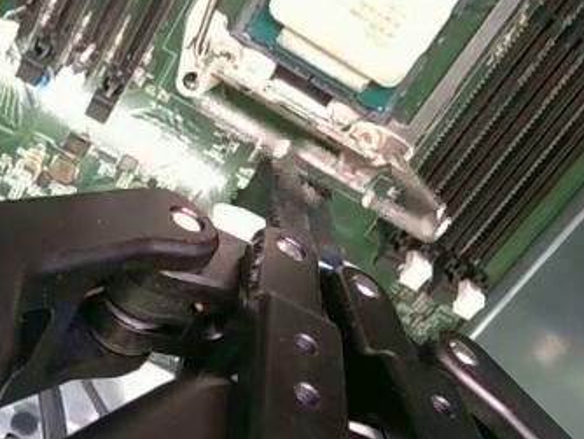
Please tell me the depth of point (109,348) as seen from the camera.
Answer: 0.111 meters
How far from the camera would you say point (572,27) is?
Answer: 0.201 meters
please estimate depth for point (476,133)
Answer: 0.212 meters
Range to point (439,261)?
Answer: 0.220 meters
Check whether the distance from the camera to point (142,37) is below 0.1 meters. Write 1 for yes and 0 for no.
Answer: 0
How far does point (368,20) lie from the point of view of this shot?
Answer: 0.190 meters
